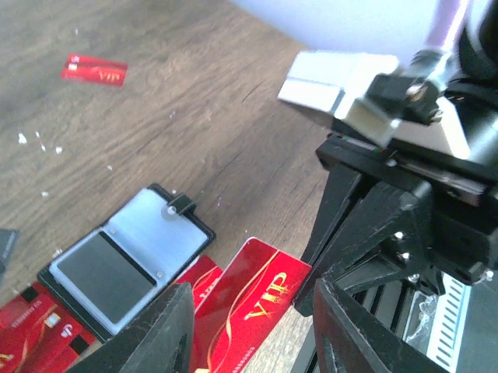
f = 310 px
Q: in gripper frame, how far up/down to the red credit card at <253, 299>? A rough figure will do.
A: down: 4 cm
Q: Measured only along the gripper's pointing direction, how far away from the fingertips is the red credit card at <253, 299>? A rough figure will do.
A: 4 cm
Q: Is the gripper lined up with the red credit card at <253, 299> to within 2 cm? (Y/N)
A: N
